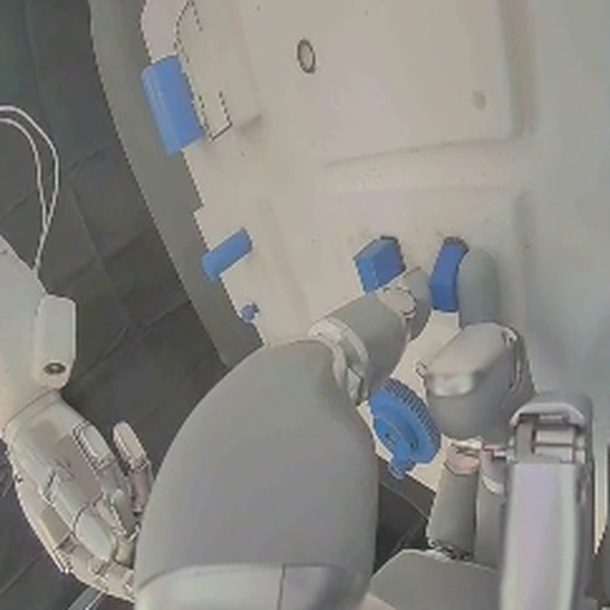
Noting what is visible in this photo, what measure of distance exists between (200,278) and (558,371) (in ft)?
1.817

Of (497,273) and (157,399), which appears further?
(157,399)

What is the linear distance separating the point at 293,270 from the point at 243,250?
5.2cm

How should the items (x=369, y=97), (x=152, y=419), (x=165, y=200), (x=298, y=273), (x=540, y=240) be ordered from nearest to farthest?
(x=540, y=240)
(x=369, y=97)
(x=298, y=273)
(x=165, y=200)
(x=152, y=419)

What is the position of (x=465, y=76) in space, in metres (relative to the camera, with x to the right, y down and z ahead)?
(0.045, -0.059, 0.091)

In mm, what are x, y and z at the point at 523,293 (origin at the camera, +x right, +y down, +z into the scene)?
(78, -5, 108)

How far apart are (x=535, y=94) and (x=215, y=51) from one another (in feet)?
0.564

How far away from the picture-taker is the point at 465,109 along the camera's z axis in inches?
3.78

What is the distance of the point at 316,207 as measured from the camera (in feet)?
0.647

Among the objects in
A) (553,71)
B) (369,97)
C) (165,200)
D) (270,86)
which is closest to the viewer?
(553,71)

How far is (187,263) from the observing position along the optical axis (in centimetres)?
60.7

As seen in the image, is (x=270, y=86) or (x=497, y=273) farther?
(x=270, y=86)

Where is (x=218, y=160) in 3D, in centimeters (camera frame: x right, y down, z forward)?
(-7.7, -9.8, 29.1)

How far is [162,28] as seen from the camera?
0.268 meters

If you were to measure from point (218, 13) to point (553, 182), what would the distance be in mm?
184

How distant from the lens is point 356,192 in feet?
0.532

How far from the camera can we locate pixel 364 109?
0.131m

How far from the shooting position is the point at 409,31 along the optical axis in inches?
3.94

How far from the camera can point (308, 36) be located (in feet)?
0.459

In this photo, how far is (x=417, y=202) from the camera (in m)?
0.132

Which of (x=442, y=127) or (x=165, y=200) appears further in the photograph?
(x=165, y=200)

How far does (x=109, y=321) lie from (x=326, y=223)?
1.429m

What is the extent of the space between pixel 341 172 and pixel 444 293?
0.078 metres
